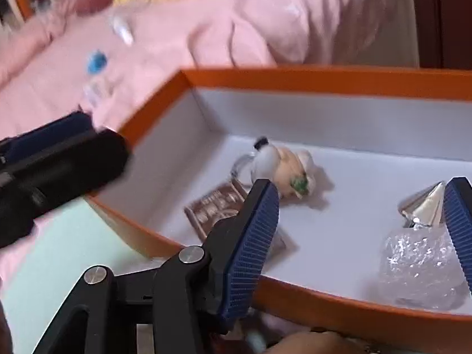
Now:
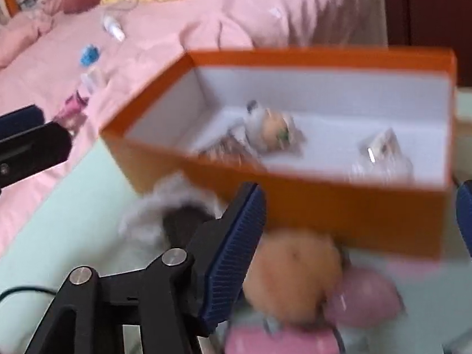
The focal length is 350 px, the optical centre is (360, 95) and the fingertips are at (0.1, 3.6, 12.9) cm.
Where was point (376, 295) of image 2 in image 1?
out of view
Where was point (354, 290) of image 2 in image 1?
out of view
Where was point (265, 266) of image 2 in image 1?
out of view
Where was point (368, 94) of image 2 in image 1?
[416, 127]
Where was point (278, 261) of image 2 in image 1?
out of view
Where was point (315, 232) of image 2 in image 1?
[343, 333]
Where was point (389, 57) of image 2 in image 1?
[442, 79]
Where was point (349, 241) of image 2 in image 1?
[388, 342]
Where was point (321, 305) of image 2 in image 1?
out of view
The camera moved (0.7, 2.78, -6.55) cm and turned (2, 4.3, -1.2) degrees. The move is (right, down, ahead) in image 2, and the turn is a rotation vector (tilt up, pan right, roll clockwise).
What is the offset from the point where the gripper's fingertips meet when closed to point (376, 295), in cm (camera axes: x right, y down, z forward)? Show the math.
Same point in image 1: out of view, so can't triangulate
Estimated depth ≈ 15.3 cm
Right of the camera ≈ 0.8 cm
Down from the camera ≈ 9.9 cm
From the fingertips = (right, down, depth) − fingertips = (0.8, 9.9, 15.3) − (0.1, 3.6, 12.9) = (0.7, 6.3, 2.4) cm
Between the fingers? no
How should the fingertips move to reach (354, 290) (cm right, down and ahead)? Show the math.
Same point in image 1: out of view, so can't triangulate
Estimated depth ≈ 15.3 cm
Right of the camera ≈ -0.3 cm
Down from the camera ≈ 9.6 cm
From the fingertips = (right, down, depth) − fingertips = (-0.3, 9.6, 15.3) − (0.1, 3.6, 12.9) = (-0.4, 6.0, 2.4) cm
Between the fingers? no
